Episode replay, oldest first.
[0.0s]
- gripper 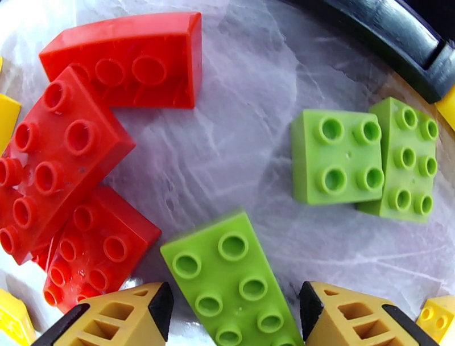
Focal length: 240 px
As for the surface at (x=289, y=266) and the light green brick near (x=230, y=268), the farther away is the surface at (x=289, y=266).
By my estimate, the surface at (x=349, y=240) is 9.4cm from the camera.
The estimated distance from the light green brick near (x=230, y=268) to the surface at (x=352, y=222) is 5.8cm.
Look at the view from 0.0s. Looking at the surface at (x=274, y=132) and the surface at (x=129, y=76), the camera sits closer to the surface at (x=129, y=76).
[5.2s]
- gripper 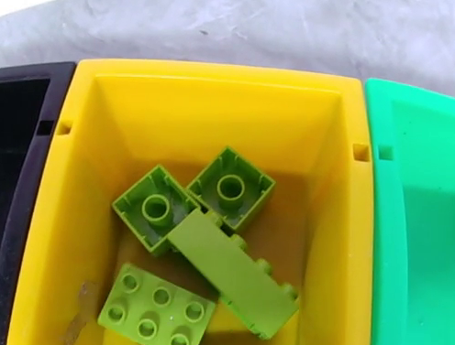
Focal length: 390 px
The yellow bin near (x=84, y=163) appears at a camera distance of 14.7cm.
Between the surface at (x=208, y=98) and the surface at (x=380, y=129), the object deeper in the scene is the surface at (x=208, y=98).
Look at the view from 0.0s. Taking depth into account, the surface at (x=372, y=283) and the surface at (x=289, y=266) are 4.9cm apart.
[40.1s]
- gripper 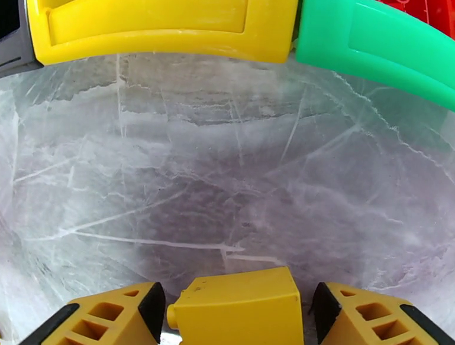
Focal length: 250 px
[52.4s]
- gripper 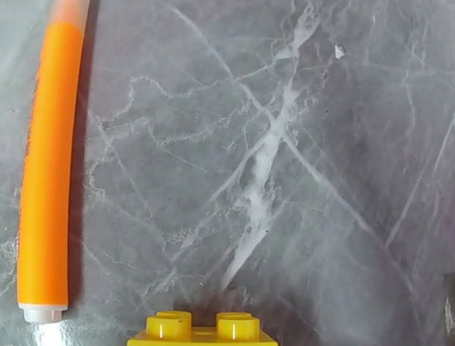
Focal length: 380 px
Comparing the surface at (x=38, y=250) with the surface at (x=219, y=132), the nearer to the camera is the surface at (x=38, y=250).
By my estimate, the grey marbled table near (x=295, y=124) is 11.9cm from the camera.
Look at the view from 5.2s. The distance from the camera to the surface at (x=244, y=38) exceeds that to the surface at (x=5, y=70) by 10.3cm.
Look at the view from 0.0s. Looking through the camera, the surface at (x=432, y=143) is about 7.6cm away.
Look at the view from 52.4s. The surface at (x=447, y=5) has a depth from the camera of 14.1cm.
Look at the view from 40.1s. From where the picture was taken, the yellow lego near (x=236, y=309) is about 6.4cm away.
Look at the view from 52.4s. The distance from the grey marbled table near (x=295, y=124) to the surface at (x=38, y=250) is 8.6cm.
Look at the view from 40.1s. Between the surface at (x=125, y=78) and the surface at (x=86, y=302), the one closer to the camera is the surface at (x=86, y=302).
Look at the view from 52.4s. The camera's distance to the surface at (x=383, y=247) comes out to 10.8cm.
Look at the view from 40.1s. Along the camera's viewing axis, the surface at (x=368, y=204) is 9.2cm out.
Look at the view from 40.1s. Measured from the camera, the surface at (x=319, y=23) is 6.0cm away.
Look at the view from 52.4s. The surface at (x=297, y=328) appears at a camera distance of 10.1cm.
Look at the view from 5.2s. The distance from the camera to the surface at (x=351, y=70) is 24.8cm.
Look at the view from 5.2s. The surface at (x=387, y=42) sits 26.0cm from the camera.
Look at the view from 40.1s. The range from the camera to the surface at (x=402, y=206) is 9.0cm.
